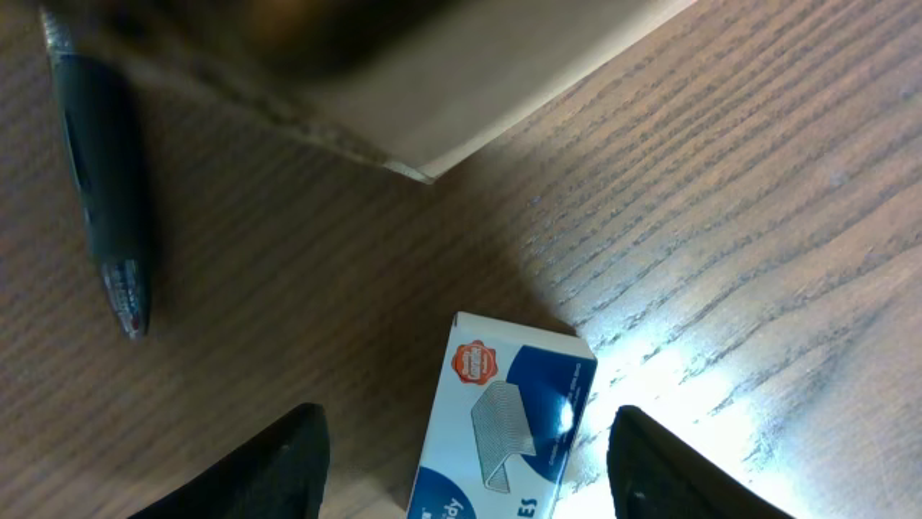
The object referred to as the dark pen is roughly 2.3 inches long.
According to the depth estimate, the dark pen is 3.7 inches from the camera.
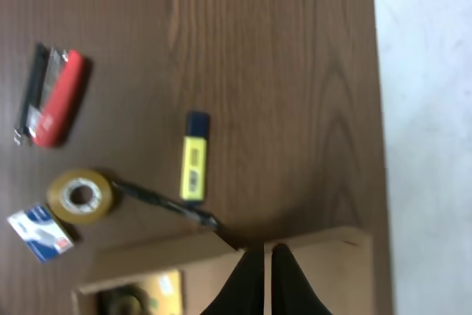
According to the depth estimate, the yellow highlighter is 13.5 inches from the camera.
